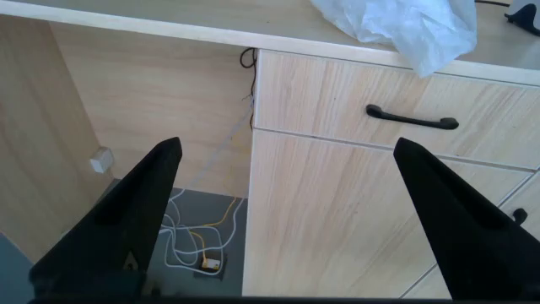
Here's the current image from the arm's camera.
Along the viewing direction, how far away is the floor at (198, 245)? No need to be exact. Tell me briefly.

The floor at (198, 245) sits about 1139 millimetres away.

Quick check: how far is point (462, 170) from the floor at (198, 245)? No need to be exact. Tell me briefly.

That's roughly 978 millimetres.

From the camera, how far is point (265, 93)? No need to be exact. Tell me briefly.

Roughly 385 millimetres from the viewpoint.

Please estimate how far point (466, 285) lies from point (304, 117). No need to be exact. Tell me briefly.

Best guess: 338 millimetres.

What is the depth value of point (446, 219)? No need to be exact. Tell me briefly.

About 91 millimetres from the camera.

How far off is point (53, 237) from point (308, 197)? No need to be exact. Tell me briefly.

My estimate is 1055 millimetres.

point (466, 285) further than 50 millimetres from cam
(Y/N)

Y.

